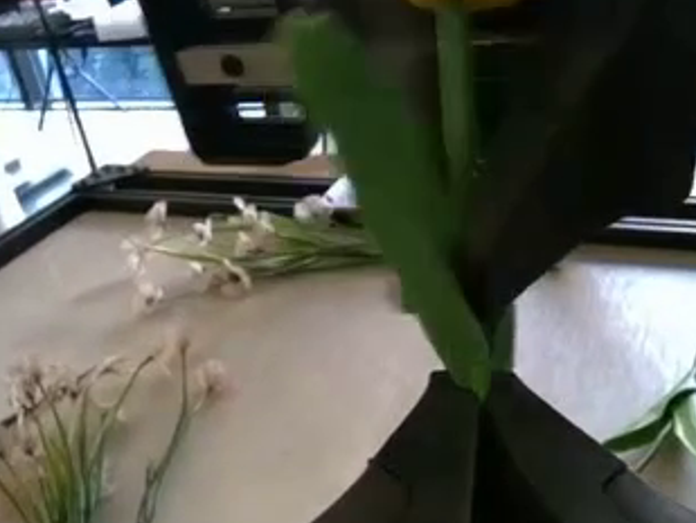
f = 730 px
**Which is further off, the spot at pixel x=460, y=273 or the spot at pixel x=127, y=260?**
the spot at pixel x=127, y=260

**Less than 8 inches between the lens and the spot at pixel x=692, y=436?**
no

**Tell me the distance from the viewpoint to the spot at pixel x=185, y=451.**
17.4 inches

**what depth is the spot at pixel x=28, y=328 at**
23.7 inches

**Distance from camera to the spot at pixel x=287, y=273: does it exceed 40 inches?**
no

